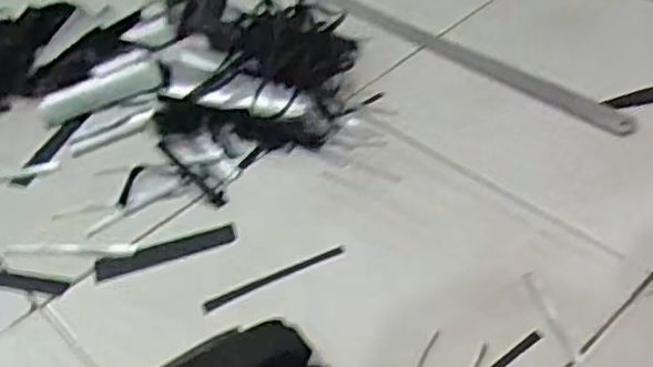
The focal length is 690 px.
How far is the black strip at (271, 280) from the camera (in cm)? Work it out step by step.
Opposite edges: (201, 309), (342, 247)
Actual span ≈ 14.6 cm
Span in pixels = √((342 − 201)² + (309 − 247)²) = 154 px
Distance from the camera = focal length × actual span ÷ span in pixels = 690 × 14.6 ÷ 154 = 65.4 cm
